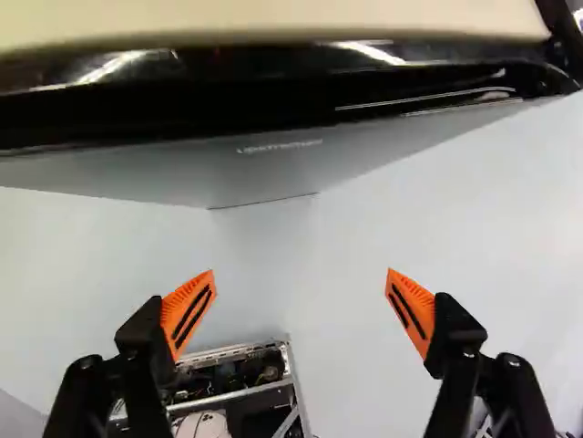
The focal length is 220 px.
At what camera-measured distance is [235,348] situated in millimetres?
857

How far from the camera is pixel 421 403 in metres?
1.09

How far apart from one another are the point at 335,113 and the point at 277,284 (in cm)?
85.9

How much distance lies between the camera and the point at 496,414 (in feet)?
0.32

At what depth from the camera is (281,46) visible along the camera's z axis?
11.6cm

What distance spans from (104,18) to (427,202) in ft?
3.87

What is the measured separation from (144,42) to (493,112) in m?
0.26

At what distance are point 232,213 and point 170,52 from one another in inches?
31.65

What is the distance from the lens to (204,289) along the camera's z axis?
0.563 feet

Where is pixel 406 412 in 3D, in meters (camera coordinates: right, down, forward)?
(0.541, 0.933, 1.073)

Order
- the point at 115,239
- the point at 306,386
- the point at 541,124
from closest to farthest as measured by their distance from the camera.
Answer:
the point at 115,239 < the point at 306,386 < the point at 541,124

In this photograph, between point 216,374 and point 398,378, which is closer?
point 216,374

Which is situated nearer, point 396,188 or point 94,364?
point 94,364

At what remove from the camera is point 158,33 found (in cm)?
10.3

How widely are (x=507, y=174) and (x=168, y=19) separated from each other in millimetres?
1548

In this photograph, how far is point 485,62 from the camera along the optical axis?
0.14 m

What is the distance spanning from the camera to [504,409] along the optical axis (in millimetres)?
97

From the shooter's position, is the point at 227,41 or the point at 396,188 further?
the point at 396,188

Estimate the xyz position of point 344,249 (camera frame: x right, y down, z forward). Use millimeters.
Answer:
(203, 95, 977)

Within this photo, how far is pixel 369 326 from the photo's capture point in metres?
1.01

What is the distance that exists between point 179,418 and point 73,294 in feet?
2.13

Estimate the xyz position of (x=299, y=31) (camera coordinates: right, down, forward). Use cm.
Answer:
(0.0, -10.5, 11.4)

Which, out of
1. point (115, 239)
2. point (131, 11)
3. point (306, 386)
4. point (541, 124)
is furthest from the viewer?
point (541, 124)
